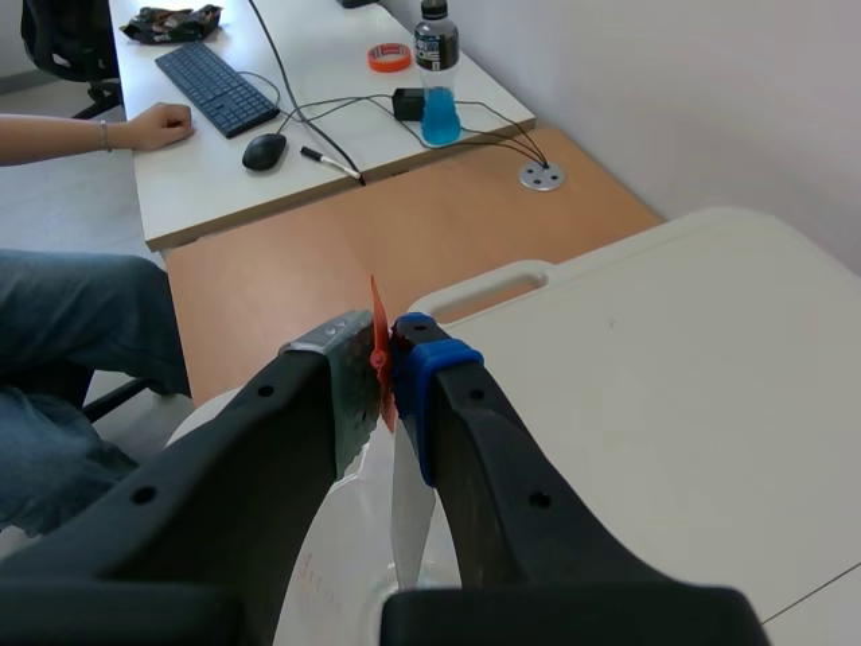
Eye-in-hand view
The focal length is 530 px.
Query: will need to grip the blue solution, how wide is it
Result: 60 mm
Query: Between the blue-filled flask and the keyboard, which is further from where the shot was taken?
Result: the keyboard
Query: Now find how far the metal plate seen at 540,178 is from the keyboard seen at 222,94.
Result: 653 mm
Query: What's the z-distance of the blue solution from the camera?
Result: 893 mm
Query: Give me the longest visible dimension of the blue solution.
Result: 90 mm
